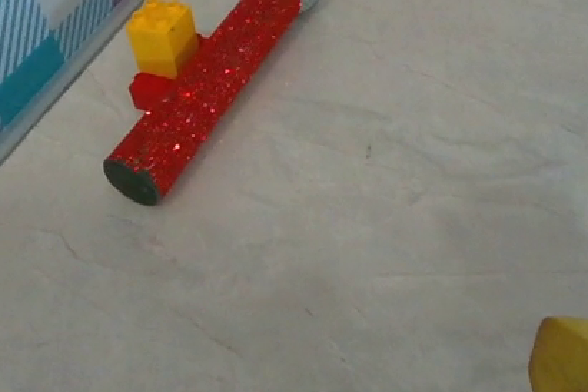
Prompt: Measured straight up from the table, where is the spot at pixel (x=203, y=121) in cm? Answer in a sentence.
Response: It's 2.5 cm up.

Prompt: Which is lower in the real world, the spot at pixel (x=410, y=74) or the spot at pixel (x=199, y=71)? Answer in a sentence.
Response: The spot at pixel (x=410, y=74) is lower.

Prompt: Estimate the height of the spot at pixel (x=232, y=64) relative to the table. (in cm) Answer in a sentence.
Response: It's 3.3 cm up.

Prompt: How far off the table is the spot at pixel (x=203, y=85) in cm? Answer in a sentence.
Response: Its height is 3.5 cm.

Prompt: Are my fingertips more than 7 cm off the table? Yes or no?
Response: yes

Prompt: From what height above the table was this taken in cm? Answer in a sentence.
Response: It's 25.5 cm up.

